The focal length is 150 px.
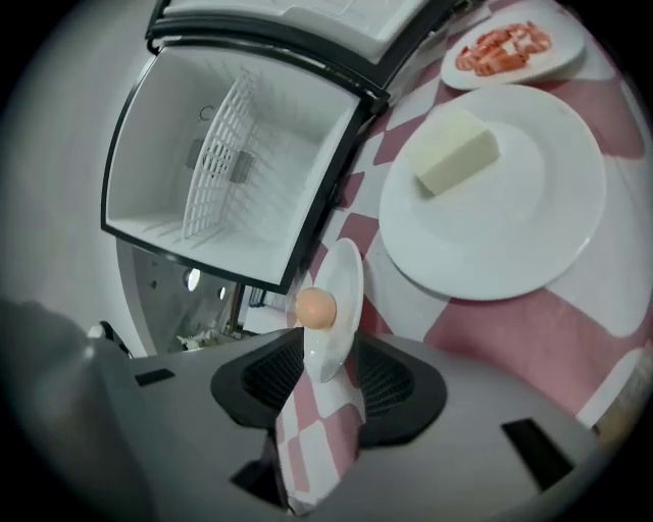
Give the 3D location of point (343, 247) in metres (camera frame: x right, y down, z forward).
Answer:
(0.018, -0.011, 0.158)

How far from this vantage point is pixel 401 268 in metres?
0.102

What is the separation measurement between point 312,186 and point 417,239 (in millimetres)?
224

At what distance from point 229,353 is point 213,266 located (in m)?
0.248

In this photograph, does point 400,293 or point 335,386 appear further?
point 335,386

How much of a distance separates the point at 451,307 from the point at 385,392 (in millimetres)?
62

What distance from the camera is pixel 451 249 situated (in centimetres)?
7.5

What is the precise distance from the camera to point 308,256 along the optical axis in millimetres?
346

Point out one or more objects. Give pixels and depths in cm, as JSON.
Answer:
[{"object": "egg plate", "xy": [344, 281], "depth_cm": 15.3}]

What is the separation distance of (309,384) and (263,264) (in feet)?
0.818

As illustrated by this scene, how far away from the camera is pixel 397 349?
7.5 cm

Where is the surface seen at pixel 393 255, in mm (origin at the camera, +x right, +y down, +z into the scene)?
(51, -2, 112)

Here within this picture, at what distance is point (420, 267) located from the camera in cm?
8.9

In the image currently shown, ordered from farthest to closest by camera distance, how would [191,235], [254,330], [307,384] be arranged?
[254,330]
[191,235]
[307,384]

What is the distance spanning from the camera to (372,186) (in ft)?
0.617

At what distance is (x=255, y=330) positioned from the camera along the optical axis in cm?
33.5

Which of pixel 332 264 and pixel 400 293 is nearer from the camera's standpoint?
pixel 400 293

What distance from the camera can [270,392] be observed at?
72 millimetres
